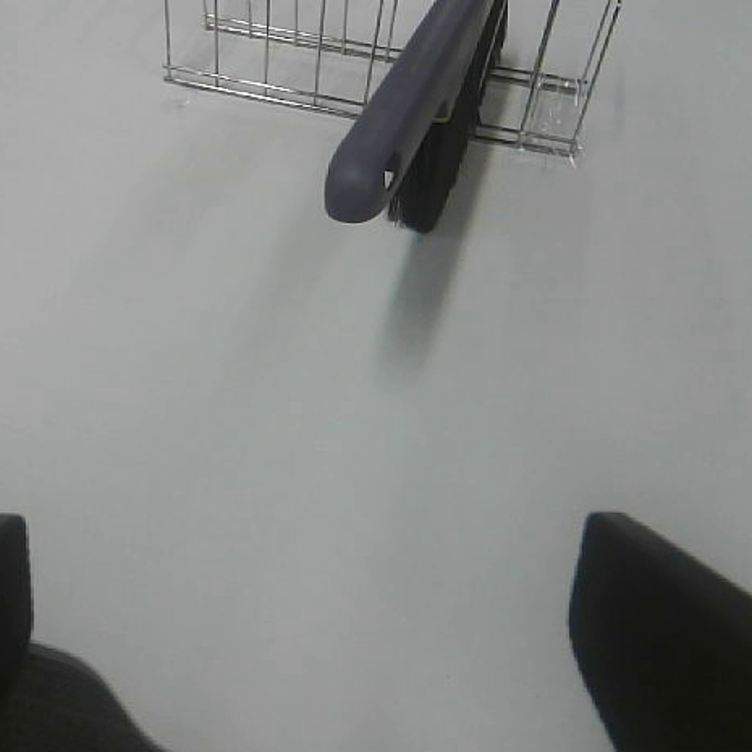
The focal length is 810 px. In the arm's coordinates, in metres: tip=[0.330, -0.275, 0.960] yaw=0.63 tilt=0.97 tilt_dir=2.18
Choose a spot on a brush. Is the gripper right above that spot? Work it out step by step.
Brush: at (408, 105)
Spot straight below the gripper: below the image
Gap right in the image ~ 0.054 m
Gap up in the image ~ 0.253 m
Image right, in the arm's axes = (cos(yaw), sin(yaw)) = (cos(0.63), sin(0.63)) = (0.808, 0.589)
Image up, in the arm's axes = (-sin(yaw), cos(yaw)) = (-0.589, 0.808)
Move = gap right * image right + gap up * image up = 0.054 * (0.808, 0.589) + 0.253 * (-0.589, 0.808) = (-0.105, 0.236) m
New position = tip + move = (0.330, -0.275) + (-0.105, 0.236) = (0.225, -0.039) m
Distance to move = sqrt((-0.105)**2 + 0.236**2) = 0.258 m
Lined up (within 0.02 m)? 0.258 >= 0.02, so no
